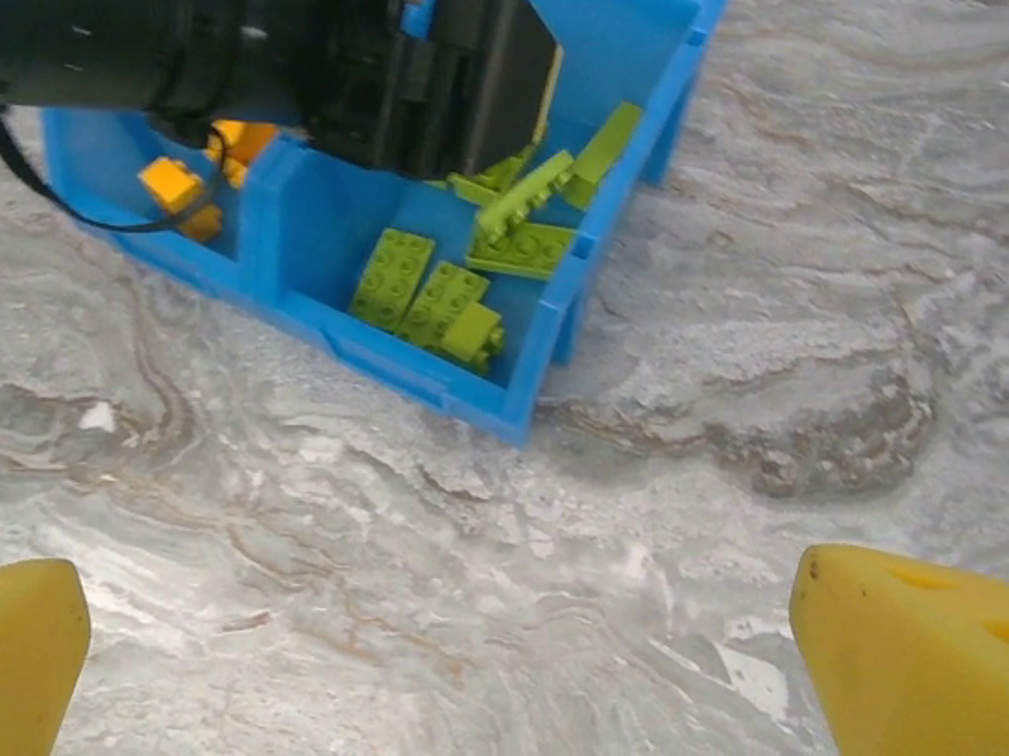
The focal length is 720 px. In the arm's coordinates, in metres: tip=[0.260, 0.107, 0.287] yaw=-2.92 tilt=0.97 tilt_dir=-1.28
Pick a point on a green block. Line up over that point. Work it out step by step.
Green block: pixel (401, 256)
Going straight down, the gripper lands at: (505, 689)
Offset right in the image ≈ -0.044 m
Offset up in the image ≈ 0.228 m
Image right, in the arm's axes = (cos(yaw), sin(yaw)) = (cos(-2.92), sin(-2.92)) = (-0.976, -0.220)
Image up, in the arm's axes = (-sin(yaw), cos(yaw)) = (0.220, -0.976)
Move = offset right · image right + offset up · image up = -0.044 · (-0.976, -0.220) + 0.228 · (0.220, -0.976) = (0.093, -0.213) m
New position = tip + move = (0.260, 0.107) + (0.093, -0.213) = (0.353, -0.106) m
Distance to move = √(0.093² + (-0.213)²) = 0.232 m
Lined up before the move (within 0.02 m)? 0.232 ≥ 0.02, so no
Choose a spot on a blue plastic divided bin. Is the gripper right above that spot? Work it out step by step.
Blue plastic divided bin: pixel (307, 219)
Going straight down, the gripper lands at: (505, 689)
Offset right in the image ≈ -0.081 m
Offset up in the image ≈ 0.208 m
Image right, in the arm's axes = (cos(yaw), sin(yaw)) = (cos(-2.92), sin(-2.92)) = (-0.976, -0.220)
Image up, in the arm's axes = (-sin(yaw), cos(yaw)) = (0.220, -0.976)
Move = offset right · image right + offset up · image up = -0.081 · (-0.976, -0.220) + 0.208 · (0.220, -0.976) = (0.125, -0.185) m
New position = tip + move = (0.260, 0.107) + (0.125, -0.185) = (0.385, -0.078) m
Distance to move = √(0.125² + (-0.185)²) = 0.223 m
Lined up (within 0.02 m)? 0.223 ≥ 0.02, so no
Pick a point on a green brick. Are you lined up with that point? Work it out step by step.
Green brick: pixel (610, 141)
Going straight down, the gripper lands at: (505, 689)
Offset right in the image ≈ 0.083 m
Offset up in the image ≈ 0.284 m
Image right, in the arm's axes = (cos(yaw), sin(yaw)) = (cos(-2.92), sin(-2.92)) = (-0.976, -0.220)
Image up, in the arm's axes = (-sin(yaw), cos(yaw)) = (0.220, -0.976)
Move = offset right · image right + offset up · image up = 0.083 · (-0.976, -0.220) + 0.284 · (0.220, -0.976) = (-0.019, -0.295) m
New position = tip + move = (0.260, 0.107) + (-0.019, -0.295) = (0.241, -0.188) m
Distance to move = √((-0.019)² + (-0.295)²) = 0.296 m
Lined up (within 0.02 m)? 0.296 ≥ 0.02, so no
